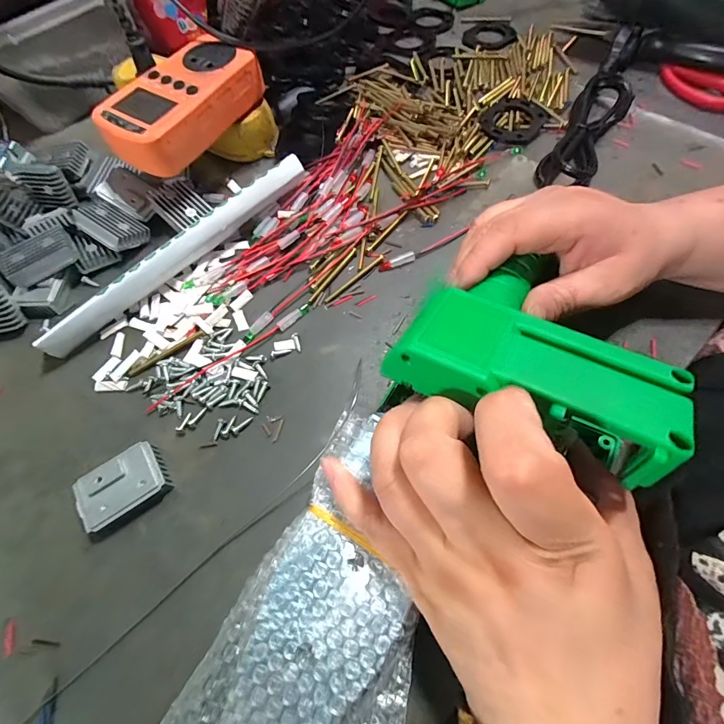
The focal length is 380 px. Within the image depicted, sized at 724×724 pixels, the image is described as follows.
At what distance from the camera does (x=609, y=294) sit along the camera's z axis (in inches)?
8.05

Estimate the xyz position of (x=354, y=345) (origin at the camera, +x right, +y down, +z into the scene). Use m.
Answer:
(-0.005, -0.011, 0.257)

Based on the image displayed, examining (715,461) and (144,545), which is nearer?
(715,461)

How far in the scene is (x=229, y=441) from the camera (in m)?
0.234

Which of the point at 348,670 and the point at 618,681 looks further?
the point at 348,670

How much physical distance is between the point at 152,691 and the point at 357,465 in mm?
142

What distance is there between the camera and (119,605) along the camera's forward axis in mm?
196

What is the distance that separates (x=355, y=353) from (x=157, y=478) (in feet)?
0.452

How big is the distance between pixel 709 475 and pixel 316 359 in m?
0.202

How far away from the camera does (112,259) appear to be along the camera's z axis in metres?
0.301

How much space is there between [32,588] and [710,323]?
43.2 cm

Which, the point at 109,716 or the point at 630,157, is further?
the point at 630,157

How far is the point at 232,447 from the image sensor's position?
0.232m

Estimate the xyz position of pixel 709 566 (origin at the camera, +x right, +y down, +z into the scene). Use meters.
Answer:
(0.123, 0.072, 0.134)

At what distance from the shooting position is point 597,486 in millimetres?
165

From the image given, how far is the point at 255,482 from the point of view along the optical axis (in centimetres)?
22.1

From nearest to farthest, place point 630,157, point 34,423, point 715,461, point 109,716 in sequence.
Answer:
point 715,461 < point 109,716 < point 34,423 < point 630,157

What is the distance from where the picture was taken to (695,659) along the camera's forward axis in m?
0.128

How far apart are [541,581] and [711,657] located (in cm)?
6.7

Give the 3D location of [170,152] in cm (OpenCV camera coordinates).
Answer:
(-13.8, -15.1, 27.3)

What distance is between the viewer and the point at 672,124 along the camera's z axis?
1.108ft

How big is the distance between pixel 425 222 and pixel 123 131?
22.6cm

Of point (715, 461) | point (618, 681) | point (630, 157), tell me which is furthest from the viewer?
point (630, 157)
